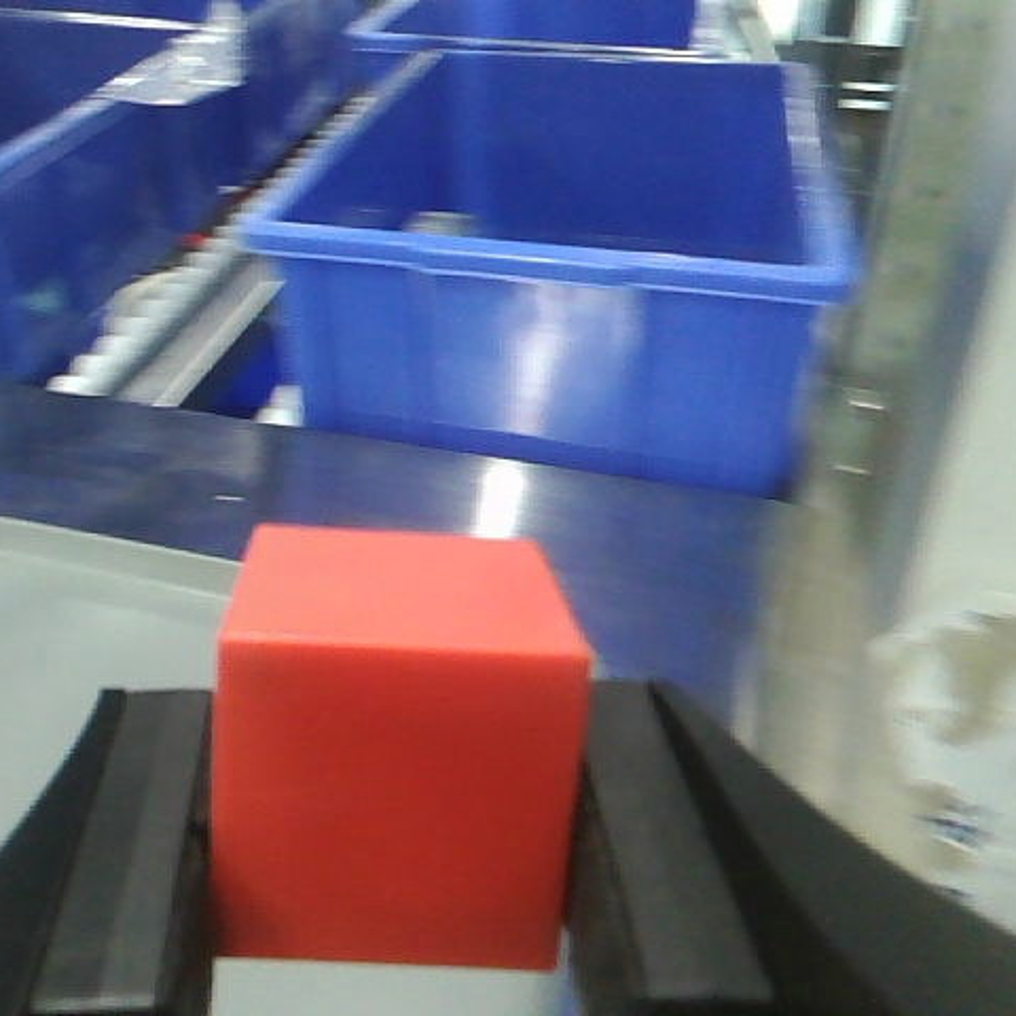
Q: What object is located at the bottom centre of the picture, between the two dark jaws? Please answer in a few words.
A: A red block
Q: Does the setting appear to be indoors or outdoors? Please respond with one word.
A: Indoors
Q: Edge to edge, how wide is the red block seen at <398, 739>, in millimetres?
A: 34 mm
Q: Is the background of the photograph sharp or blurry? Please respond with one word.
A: Blurry
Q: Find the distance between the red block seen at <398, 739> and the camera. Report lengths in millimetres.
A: 96 mm
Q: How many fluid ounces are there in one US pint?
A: There are 16 US fluid ounces in one US pint.
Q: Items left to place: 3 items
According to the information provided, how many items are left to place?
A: There are 3 items left to place.
